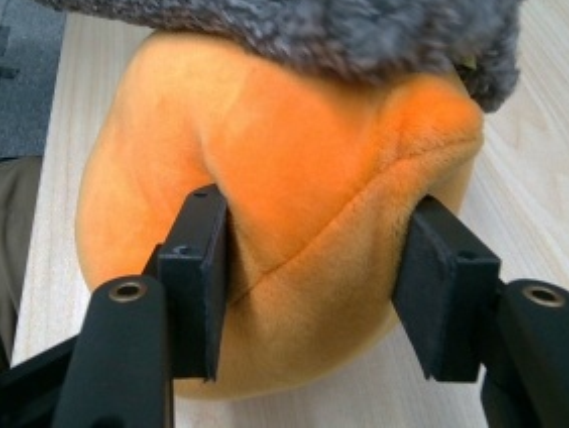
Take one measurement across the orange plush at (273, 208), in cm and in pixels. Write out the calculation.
True size ~ 7.3 cm
Edge pixels: (244, 394), (295, 73)
Apparent size = sqrt((295 - 244)**2 + (394 - 73)**2) = 325 px
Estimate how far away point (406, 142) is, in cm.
8.0
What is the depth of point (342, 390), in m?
0.157
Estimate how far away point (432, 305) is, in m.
0.074
